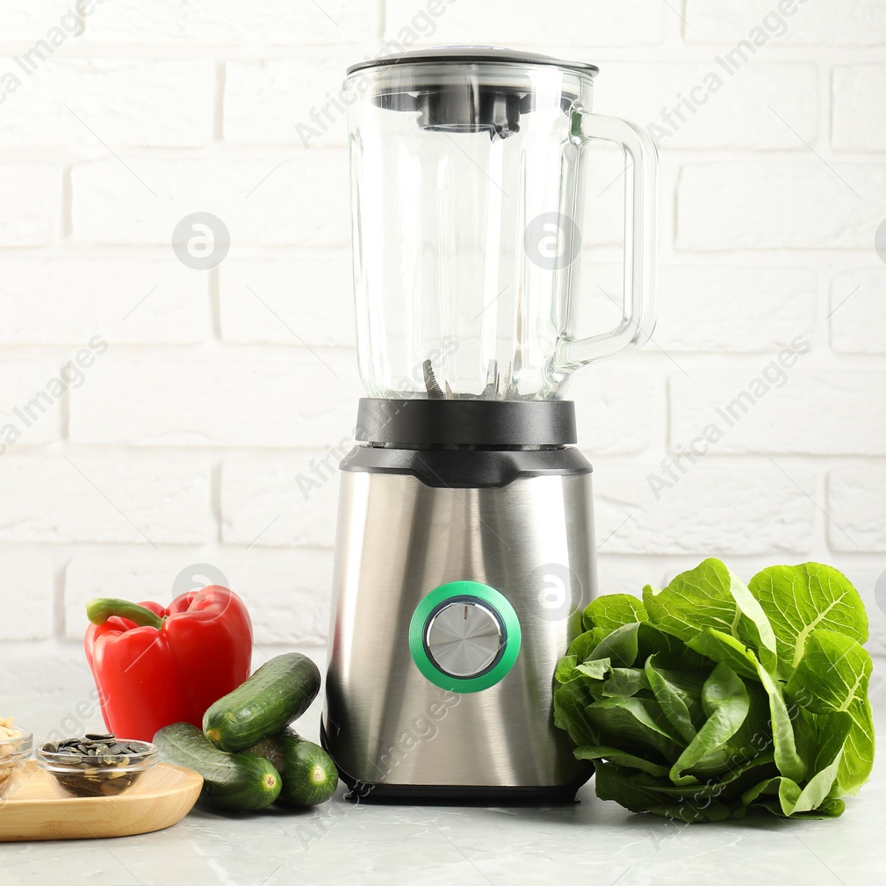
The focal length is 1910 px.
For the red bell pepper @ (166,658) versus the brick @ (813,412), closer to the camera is the red bell pepper.
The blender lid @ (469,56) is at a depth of 100.1 cm.
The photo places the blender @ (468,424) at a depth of 98.3 cm.
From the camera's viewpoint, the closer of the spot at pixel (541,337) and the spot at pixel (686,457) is the spot at pixel (541,337).
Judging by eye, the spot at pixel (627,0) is 128.9 cm from the camera.
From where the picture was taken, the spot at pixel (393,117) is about 106.2 cm away.
